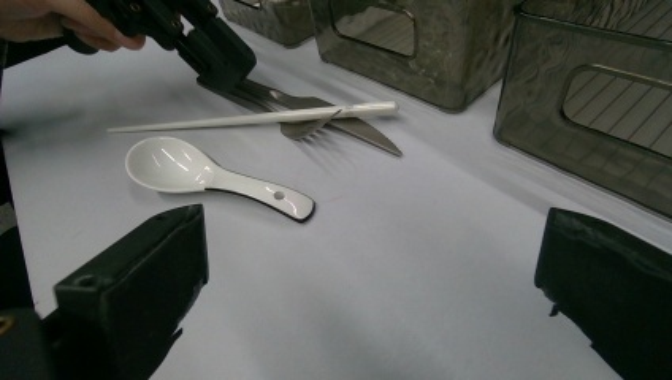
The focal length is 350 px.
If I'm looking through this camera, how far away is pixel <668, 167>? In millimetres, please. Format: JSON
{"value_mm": 147}
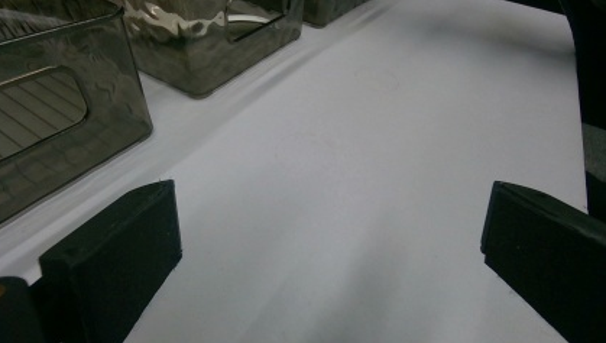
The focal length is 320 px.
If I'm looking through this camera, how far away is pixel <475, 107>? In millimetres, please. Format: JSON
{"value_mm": 267}
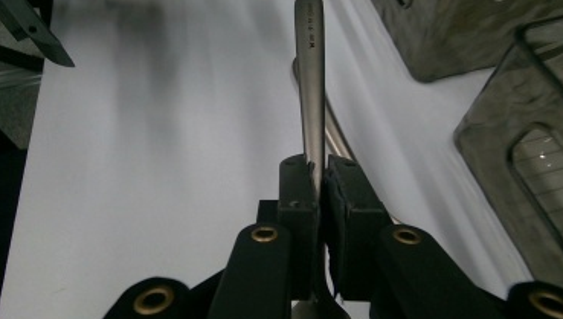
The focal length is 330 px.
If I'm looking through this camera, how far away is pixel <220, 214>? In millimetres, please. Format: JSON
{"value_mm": 184}
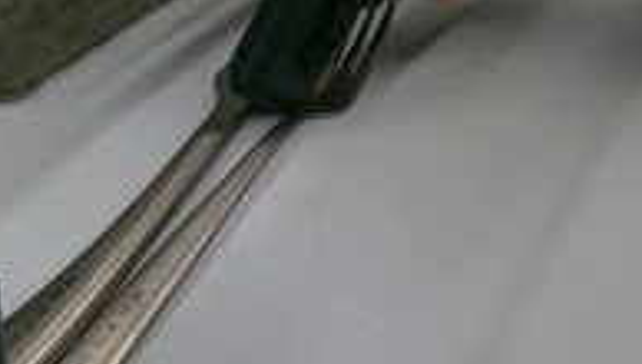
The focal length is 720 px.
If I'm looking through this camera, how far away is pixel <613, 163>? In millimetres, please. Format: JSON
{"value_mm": 247}
